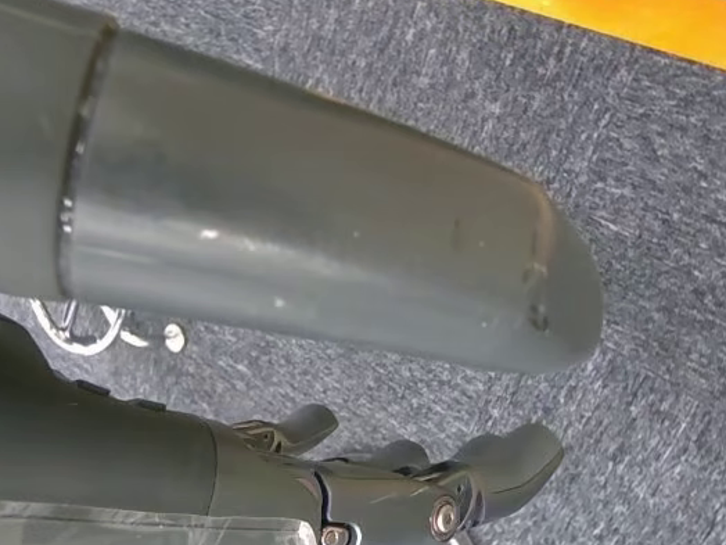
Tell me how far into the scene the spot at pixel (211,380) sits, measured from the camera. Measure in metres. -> 0.973 metres
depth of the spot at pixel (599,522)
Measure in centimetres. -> 66.3 centimetres
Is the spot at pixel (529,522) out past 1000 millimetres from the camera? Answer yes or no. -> No
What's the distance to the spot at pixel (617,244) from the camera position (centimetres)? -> 62.9 centimetres
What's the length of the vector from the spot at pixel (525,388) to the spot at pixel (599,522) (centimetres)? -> 17.4 centimetres
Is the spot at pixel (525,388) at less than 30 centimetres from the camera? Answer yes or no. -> No
